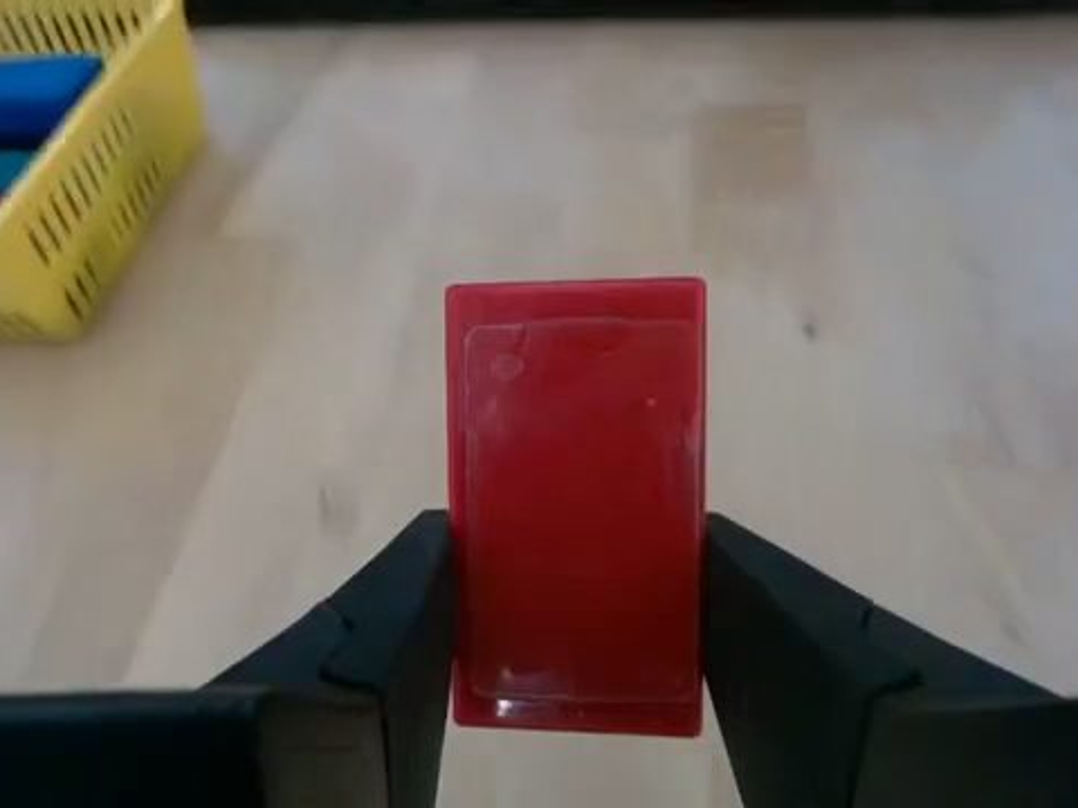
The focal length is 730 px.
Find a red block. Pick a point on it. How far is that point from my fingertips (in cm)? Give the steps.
Where the fingertips would meet: pixel (569, 540), depth ≈ 11.0 cm
Red block: pixel (573, 355), depth ≈ 9.4 cm
Ahead = object depth - fingertip depth = 9.4 - 11.0 = -1.6 cm
Right of the fingertips ≈ -0.1 cm
Down from the fingertips ≈ -2.6 cm
Straight-line distance = sqrt(ahead^2 + right^2 + down^2) = sqrt((-1.6)^2 + (-0.1)^2 + (-2.6)^2) = 3.1 cm
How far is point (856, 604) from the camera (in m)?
0.076
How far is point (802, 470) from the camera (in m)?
0.194
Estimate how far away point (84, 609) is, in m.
0.189
